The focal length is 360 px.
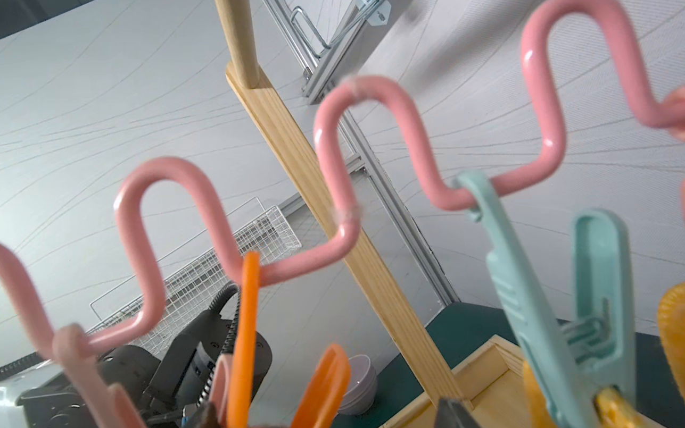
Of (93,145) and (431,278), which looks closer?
(93,145)

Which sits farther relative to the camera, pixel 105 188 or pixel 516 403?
pixel 105 188

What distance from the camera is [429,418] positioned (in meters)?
0.539

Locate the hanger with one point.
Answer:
[359, 91]

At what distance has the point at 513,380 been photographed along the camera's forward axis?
21.34 inches

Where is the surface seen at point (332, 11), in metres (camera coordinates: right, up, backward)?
(-0.020, 0.355, -0.678)

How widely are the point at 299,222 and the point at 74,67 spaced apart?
522 mm

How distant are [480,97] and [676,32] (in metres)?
0.211

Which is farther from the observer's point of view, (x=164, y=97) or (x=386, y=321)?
(x=164, y=97)

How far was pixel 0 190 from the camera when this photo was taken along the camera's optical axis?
59.7 centimetres

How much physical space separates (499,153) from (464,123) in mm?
66

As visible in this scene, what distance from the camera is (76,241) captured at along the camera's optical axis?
632 millimetres

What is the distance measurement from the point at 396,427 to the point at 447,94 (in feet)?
1.539

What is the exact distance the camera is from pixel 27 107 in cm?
62.6

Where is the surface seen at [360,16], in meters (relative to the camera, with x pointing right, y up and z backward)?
(0.024, 0.269, -0.528)

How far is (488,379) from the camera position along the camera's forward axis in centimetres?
55.5

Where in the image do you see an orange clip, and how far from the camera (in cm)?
(245, 347), 9.0 cm

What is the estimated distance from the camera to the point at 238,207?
29.40 inches

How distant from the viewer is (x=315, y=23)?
742mm
